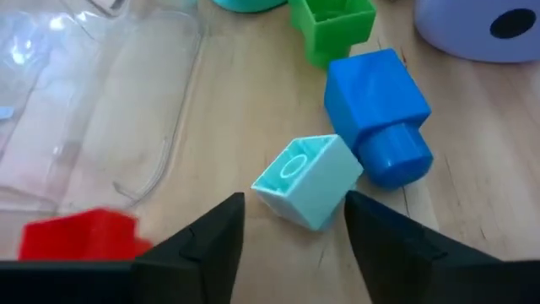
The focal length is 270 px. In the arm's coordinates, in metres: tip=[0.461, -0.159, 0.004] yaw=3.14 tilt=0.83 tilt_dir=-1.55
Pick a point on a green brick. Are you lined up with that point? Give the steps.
Green brick: at (333, 21)
Spot straight below the gripper: (297, 202)
Gap right in the image ≈ 0.020 m
Gap up in the image ≈ 0.079 m
Image right, in the arm's axes = (cos(yaw), sin(yaw)) = (cos(3.14), sin(3.14)) = (-1.000, 0.002)
Image up, in the arm's axes = (-sin(yaw), cos(yaw)) = (-0.002, -1.000)
Move = gap right × image right + gap up × image up = 0.020 × (-1.000, 0.002) + 0.079 × (-0.002, -1.000) = (-0.020, -0.079) m
Target = tip + move = (0.461, -0.159) + (-0.020, -0.079) = (0.441, -0.238) m
Distance to move = √((-0.020)² + (-0.079)²) = 0.081 m
Lined up (within 0.02 m)? 0.081 ≥ 0.02, so no
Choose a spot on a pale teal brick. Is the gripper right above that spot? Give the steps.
Pale teal brick: at (308, 181)
Spot straight below the gripper: (297, 202)
Gap right in the image ≈ 0.004 m
Gap up in the image ≈ 0.004 m
Image right, in the arm's axes = (cos(yaw), sin(yaw)) = (cos(3.14), sin(3.14)) = (-1.000, 0.002)
Image up, in the arm's axes = (-sin(yaw), cos(yaw)) = (-0.002, -1.000)
Move = gap right × image right + gap up × image up = 0.004 × (-1.000, 0.002) + 0.004 × (-0.002, -1.000) = (-0.004, -0.004) m
Target = tip + move = (0.461, -0.159) + (-0.004, -0.004) = (0.457, -0.163) m
Distance to move = √((-0.004)² + (-0.004)²) = 0.006 m
Lined up (within 0.02 m)? 0.006 < 0.02, so yes
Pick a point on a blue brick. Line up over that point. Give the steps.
Blue brick: at (380, 114)
Spot straight below the gripper: (297, 202)
Gap right in the image ≈ 0.034 m
Gap up in the image ≈ 0.032 m
Image right, in the arm's axes = (cos(yaw), sin(yaw)) = (cos(3.14), sin(3.14)) = (-1.000, 0.002)
Image up, in the arm's axes = (-sin(yaw), cos(yaw)) = (-0.002, -1.000)
Move = gap right × image right + gap up × image up = 0.034 × (-1.000, 0.002) + 0.032 × (-0.002, -1.000) = (-0.034, -0.032) m
Target = tip + move = (0.461, -0.159) + (-0.034, -0.032) = (0.427, -0.191) m
Distance to move = √((-0.034)² + (-0.032)²) = 0.047 m
Lined up before moving (within 0.02 m)? 0.047 ≥ 0.02, so no
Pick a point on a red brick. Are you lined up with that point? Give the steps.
Red brick: at (80, 236)
Spot straight below the gripper: (297, 202)
Gap right in the image ≈ -0.072 m
Gap up in the image ≈ -0.016 m
Image right, in the arm's axes = (cos(yaw), sin(yaw)) = (cos(3.14), sin(3.14)) = (-1.000, 0.002)
Image up, in the arm's axes = (-sin(yaw), cos(yaw)) = (-0.002, -1.000)
Move = gap right × image right + gap up × image up = -0.072 × (-1.000, 0.002) + (-0.016) × (-0.002, -1.000) = (0.072, 0.016) m
Target = tip + move = (0.461, -0.159) + (0.072, 0.016) = (0.533, -0.143) m
Distance to move = √(0.072² + 0.016²) = 0.074 m
Lined up (within 0.02 m)? 0.074 ≥ 0.02, so no
